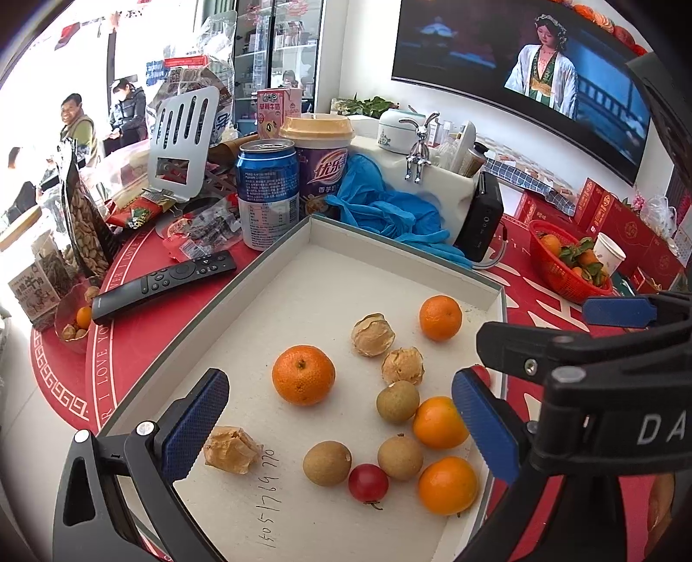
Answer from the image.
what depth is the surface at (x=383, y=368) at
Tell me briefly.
About 6.8 inches from the camera.
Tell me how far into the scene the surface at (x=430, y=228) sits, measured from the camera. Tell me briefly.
Approximately 10.9 inches.
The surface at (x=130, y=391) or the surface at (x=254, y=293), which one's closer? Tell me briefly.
The nearer one is the surface at (x=130, y=391).
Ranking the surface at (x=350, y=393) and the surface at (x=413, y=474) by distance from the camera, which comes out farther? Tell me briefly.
Probably the surface at (x=350, y=393).
